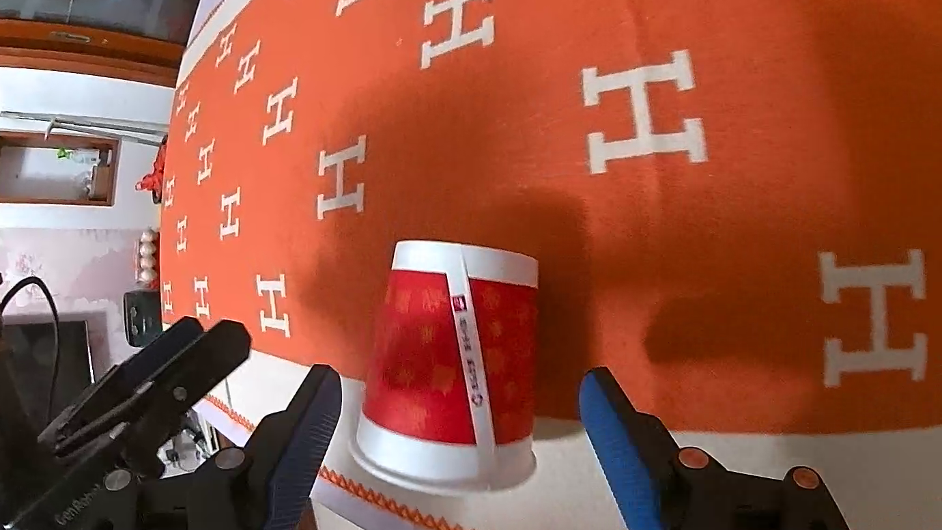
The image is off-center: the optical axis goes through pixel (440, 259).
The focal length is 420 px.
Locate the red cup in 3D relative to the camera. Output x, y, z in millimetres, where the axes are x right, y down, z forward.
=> (-1, 31, 128)
